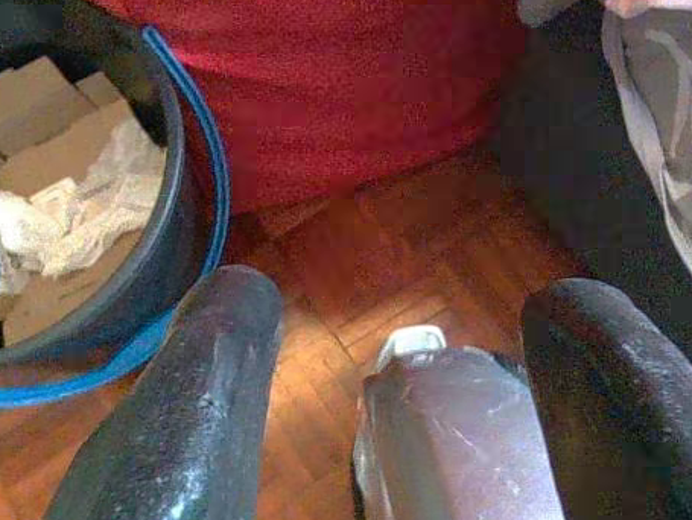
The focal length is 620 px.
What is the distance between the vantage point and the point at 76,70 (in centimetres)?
50.9

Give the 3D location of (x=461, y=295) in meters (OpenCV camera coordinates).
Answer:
(0.124, 0.039, 0.663)

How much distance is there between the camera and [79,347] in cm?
39.6

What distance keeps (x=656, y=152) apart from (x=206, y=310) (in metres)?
0.43

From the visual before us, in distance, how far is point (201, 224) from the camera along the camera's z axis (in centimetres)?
47.7

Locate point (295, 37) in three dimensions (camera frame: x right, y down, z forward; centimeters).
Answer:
(-3.8, -16.7, 46.3)

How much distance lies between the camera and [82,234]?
1.699 ft

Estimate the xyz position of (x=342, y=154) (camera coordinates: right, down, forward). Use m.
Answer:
(-0.004, -0.103, 0.601)

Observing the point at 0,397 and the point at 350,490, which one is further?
the point at 350,490

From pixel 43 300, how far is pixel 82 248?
53mm

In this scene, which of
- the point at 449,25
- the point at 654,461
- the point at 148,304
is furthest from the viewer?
the point at 449,25

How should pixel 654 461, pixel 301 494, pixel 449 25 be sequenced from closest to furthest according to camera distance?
pixel 654 461 → pixel 449 25 → pixel 301 494

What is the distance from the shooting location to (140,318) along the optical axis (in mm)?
431

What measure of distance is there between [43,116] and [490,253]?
45.7 centimetres

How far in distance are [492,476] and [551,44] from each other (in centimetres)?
40.7

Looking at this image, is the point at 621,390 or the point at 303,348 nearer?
the point at 621,390

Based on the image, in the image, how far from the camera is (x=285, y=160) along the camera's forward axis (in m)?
0.59

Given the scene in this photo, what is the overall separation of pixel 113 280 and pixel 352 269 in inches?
13.35

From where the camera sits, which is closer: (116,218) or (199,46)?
(199,46)

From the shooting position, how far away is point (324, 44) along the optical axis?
47.9cm

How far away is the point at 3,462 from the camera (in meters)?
0.62

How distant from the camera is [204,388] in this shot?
0.214 feet

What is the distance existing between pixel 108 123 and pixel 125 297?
216mm
